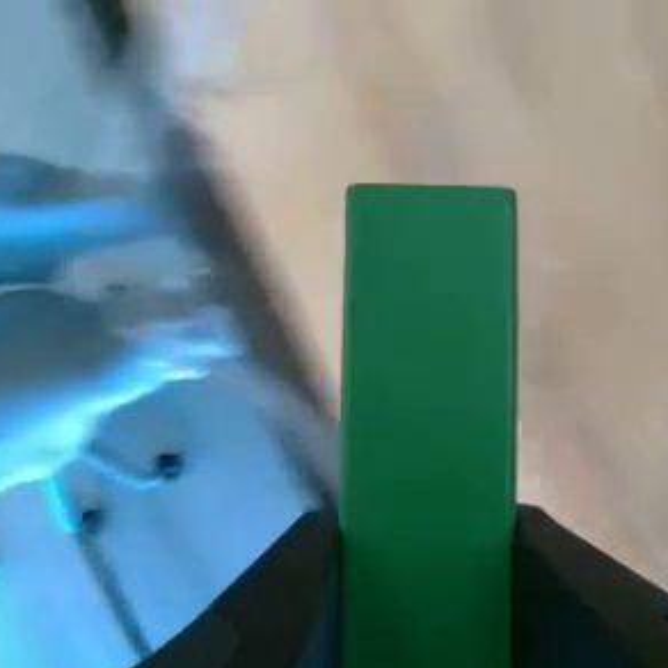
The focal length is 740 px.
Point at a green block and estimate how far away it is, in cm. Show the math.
Location: (431, 232)
Edges: (343, 463), (513, 465)
Apparent size = √((513 - 343)² + (465 - 463)²) = 170 px
Actual size ≈ 2.2 cm
Depth = focal length · actual size / apparent size = 740 · 2.2 / 170 = 9.6 cm
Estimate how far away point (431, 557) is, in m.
0.094
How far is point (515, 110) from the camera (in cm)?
20.9
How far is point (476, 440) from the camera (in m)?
0.096
